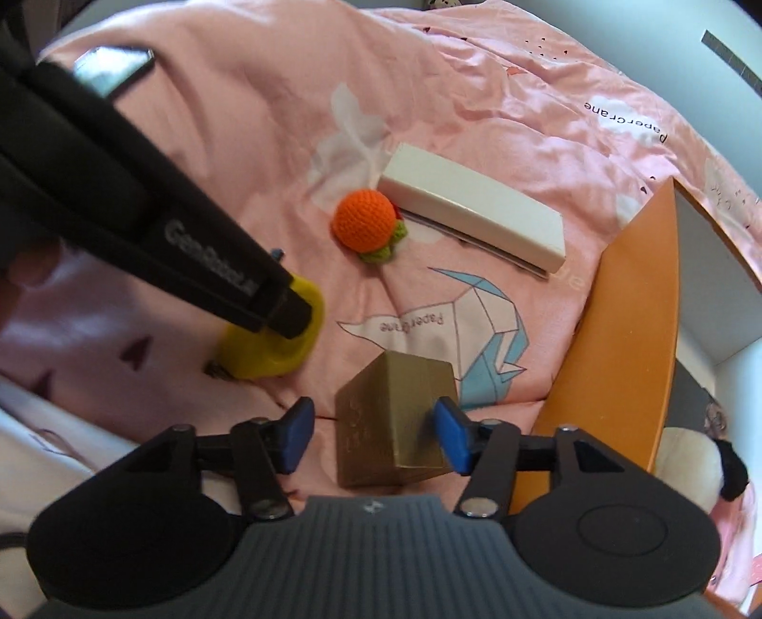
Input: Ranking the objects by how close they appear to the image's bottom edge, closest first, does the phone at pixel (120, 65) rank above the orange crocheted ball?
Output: no
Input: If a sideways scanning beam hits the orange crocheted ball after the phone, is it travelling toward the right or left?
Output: right
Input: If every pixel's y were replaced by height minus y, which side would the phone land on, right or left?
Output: left
